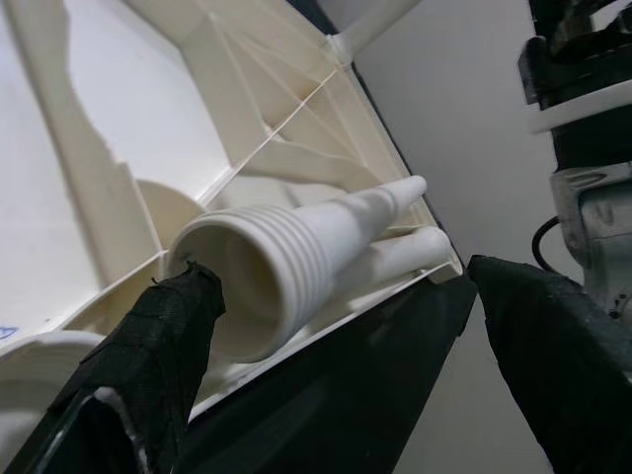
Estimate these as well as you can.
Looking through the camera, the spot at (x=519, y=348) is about 8 centimetres away.
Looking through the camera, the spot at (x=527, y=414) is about 8 centimetres away.
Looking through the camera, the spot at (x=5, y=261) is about 11 centimetres away.
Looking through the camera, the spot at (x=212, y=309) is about 9 centimetres away.
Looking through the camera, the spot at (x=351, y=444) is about 21 centimetres away.
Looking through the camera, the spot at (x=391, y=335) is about 31 centimetres away.
